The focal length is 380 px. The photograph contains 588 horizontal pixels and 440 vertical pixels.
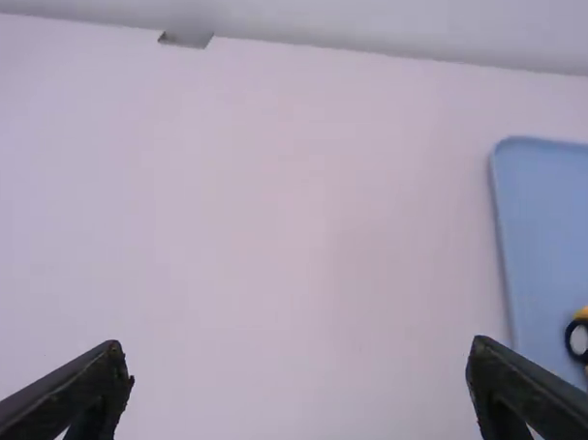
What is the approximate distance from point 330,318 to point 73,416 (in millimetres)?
203

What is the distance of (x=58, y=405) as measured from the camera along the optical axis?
69 millimetres

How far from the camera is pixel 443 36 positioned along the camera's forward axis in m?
0.456

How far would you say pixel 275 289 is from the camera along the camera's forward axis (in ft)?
0.901

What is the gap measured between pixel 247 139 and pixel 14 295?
0.227 m

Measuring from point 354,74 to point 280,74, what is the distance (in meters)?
0.084

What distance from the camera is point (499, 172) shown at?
13.44 inches

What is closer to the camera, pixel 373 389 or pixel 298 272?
pixel 373 389

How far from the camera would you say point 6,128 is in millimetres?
377

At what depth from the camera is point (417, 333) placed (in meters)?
0.256

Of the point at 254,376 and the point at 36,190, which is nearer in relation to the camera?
the point at 254,376

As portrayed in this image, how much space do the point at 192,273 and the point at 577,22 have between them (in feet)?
1.601

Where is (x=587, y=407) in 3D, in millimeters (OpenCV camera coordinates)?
(47, 30, 60)

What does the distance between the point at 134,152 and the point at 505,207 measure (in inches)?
13.20

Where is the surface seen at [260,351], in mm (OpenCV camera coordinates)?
(-22, 86, 249)

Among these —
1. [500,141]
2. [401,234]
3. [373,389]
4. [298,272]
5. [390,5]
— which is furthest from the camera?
[390,5]

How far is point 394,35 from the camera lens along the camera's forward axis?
0.465 metres

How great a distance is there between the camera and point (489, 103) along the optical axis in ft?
1.329

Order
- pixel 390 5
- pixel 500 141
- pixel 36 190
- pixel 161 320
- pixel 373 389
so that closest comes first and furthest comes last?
pixel 373 389 → pixel 161 320 → pixel 36 190 → pixel 500 141 → pixel 390 5

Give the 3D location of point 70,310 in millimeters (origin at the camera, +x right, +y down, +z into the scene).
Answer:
(-157, 64, 265)

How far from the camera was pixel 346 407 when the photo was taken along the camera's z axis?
9.00 inches

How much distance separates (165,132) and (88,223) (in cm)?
11.7

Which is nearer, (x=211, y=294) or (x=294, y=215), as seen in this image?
(x=211, y=294)
